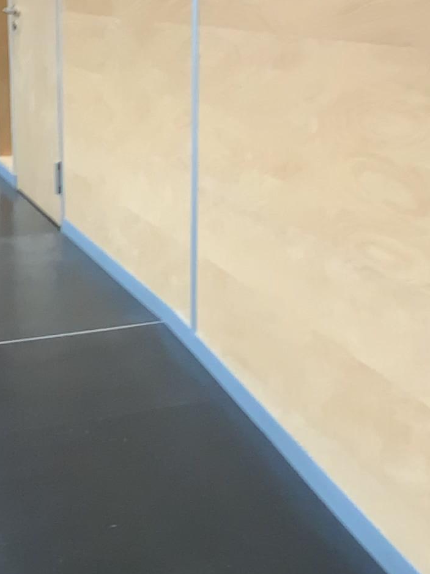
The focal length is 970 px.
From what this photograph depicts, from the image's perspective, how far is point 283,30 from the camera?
8.04ft

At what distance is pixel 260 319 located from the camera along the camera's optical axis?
2795 mm

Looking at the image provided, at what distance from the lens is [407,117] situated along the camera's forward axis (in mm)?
2020

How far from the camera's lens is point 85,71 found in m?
4.11

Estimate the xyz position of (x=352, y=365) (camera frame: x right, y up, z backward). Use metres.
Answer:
(0.32, -0.18, -2.36)

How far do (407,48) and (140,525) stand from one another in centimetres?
127

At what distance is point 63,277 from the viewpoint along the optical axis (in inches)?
157

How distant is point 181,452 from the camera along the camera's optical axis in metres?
2.73

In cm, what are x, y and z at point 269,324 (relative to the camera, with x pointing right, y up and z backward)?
(15, -10, -274)

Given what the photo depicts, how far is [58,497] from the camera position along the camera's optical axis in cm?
249

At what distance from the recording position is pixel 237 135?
2.78m

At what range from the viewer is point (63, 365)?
10.5 ft

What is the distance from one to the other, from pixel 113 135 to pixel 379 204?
6.20 feet

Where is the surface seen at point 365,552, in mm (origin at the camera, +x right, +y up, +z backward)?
(341, -603, -2373)
